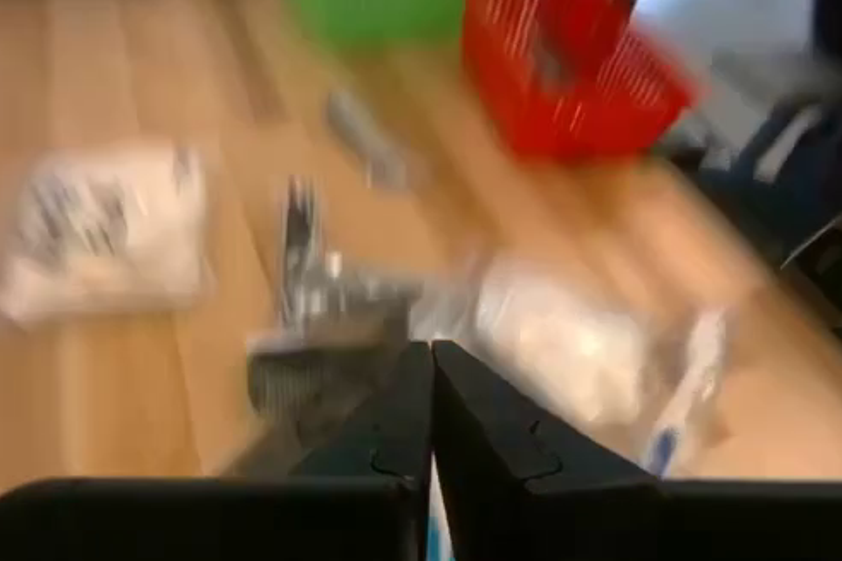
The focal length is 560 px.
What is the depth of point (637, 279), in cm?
30.3
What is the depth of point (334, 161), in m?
0.326
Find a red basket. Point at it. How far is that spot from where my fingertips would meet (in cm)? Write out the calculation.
Where the fingertips would meet: at (438, 365), depth ≈ 11.0 cm
Red basket: at (598, 117), depth ≈ 32.3 cm
Forward = object depth - fingertip depth = 32.3 - 11.0 = 21.3 cm
Right of the fingertips ≈ 11.4 cm
Down from the fingertips ≈ -10.8 cm
Straight-line distance = √(forward² + right² + down²) = √(21.3² + 11.4² + (-10.8)²) = 26.5 cm
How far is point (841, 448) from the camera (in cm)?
25.5
